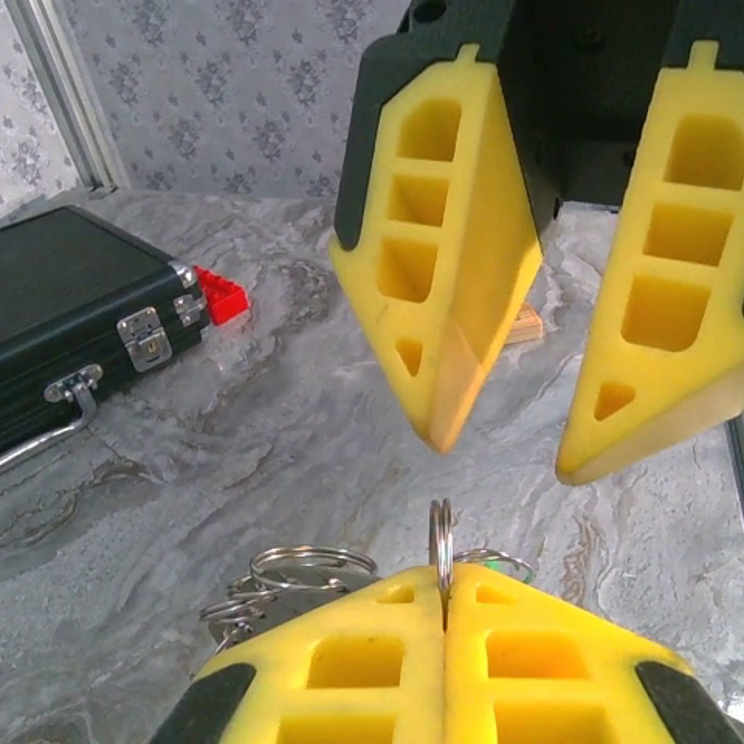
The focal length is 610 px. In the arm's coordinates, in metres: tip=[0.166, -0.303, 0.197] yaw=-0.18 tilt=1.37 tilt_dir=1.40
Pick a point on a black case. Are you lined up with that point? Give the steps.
Black case: at (55, 298)
Going straight down, the gripper lands: below the picture
Offset right in the picture ≈ -0.256 m
Offset up in the picture ≈ 0.286 m
Picture right, in the arm's axes = (cos(yaw), sin(yaw)) = (cos(-0.18), sin(-0.18)) = (0.984, -0.179)
Picture up, in the arm's axes = (-sin(yaw), cos(yaw)) = (0.179, 0.984)
Move = offset right × picture right + offset up × picture up = -0.256 × (0.984, -0.179) + 0.286 × (0.179, 0.984) = (-0.201, 0.327) m
Target = tip + move = (0.166, -0.303) + (-0.201, 0.327) = (-0.035, 0.024) m
Length of the move = √((-0.201)² + 0.327²) = 0.384 m
Lined up (within 0.02 m)? 0.384 ≥ 0.02, so no
